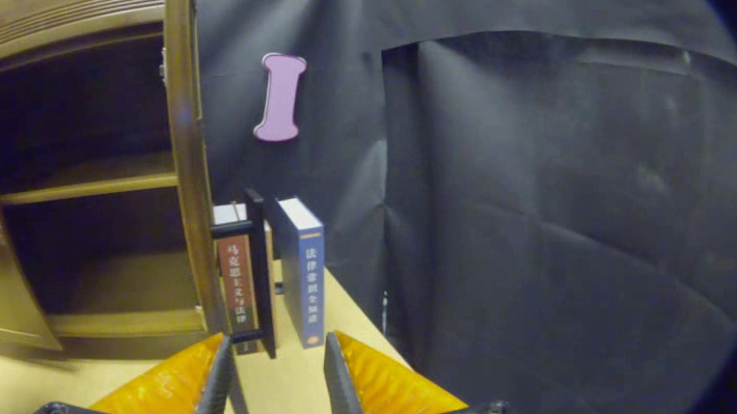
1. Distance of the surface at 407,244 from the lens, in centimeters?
116.2cm
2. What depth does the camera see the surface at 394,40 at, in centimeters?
91.0cm
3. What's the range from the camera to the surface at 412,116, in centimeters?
100.5cm
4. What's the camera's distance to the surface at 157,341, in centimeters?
53.2cm
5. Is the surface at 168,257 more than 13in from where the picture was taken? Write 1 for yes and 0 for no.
1
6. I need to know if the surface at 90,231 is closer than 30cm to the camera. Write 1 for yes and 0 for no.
0
